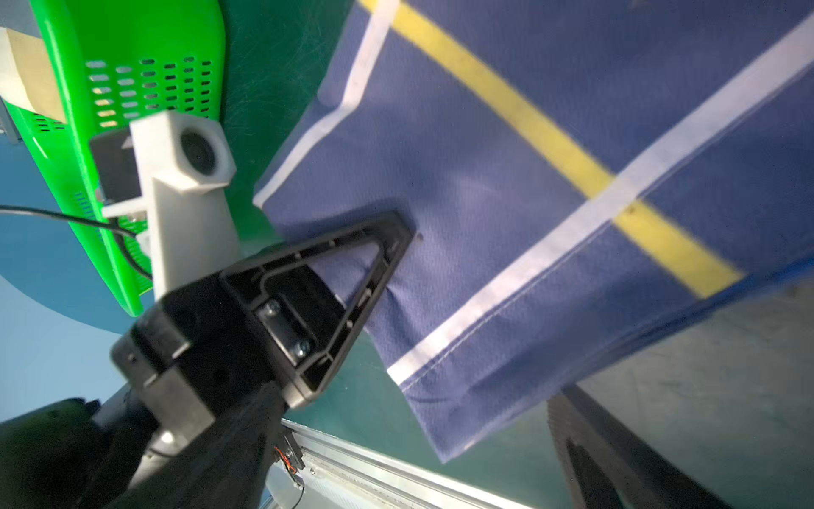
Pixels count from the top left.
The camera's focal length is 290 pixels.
Question: Fingertips to the folded pillowcase at pixel (528, 167), what's the distance?
Answer: It measures 9.5 cm.

